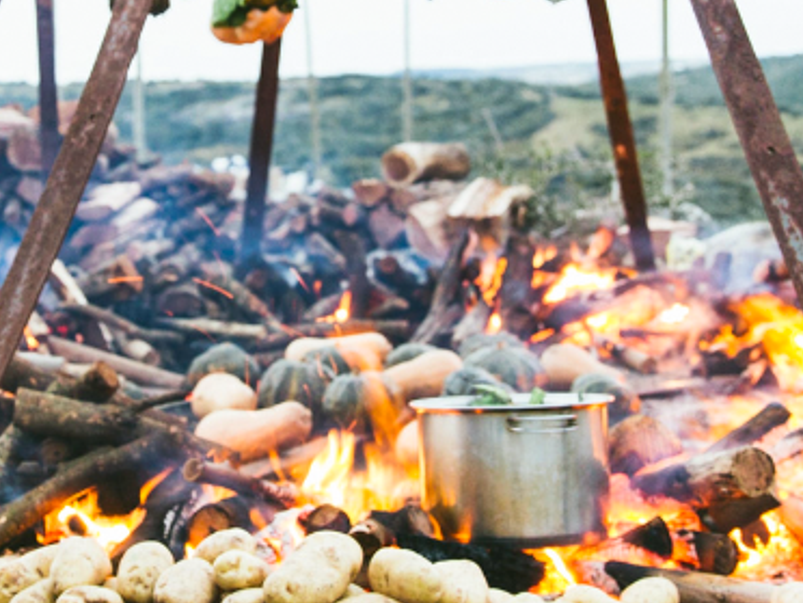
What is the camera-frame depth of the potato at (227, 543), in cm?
311.5
